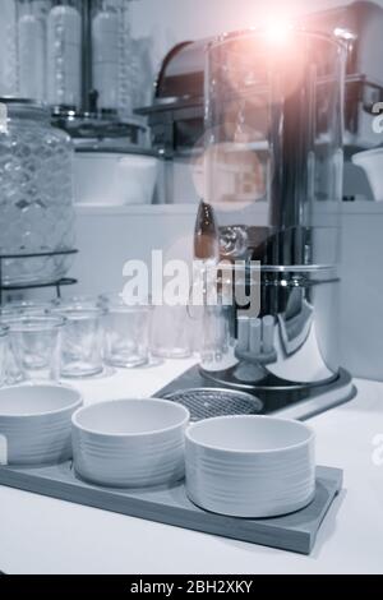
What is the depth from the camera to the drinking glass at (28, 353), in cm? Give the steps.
Opposite edges: (33, 316), (33, 382)
Actual size parallel to the image plane ≈ 9.5 cm
Size in pixels = 382 - 316 = 66 px
Focal length ≈ 640 px
Depth = focal length · actual size / size in pixels = 640 · 9.5 / 66 = 92.1 cm
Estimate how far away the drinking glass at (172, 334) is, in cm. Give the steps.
Opposite edges: (171, 305), (171, 358)
Actual size parallel to the image plane ≈ 9.0 cm
Size in pixels = 358 - 305 = 53 px
Depth = focal length · actual size / size in pixels = 640 · 9.0 / 53 = 108.7 cm
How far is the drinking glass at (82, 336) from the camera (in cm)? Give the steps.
Opposite edges: (75, 303), (81, 378)
Actual size parallel to the image plane ≈ 11.5 cm
Size in pixels = √((81 - 75)² + (378 - 303)²) = 75 px
Depth = focal length · actual size / size in pixels = 640 · 11.5 / 75 = 98.1 cm
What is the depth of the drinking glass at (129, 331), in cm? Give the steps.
Opposite edges: (123, 303), (123, 368)
Actual size parallel to the image plane ≈ 10.4 cm
Size in pixels = 368 - 303 = 65 px
Depth = focal length · actual size / size in pixels = 640 · 10.4 / 65 = 102.4 cm
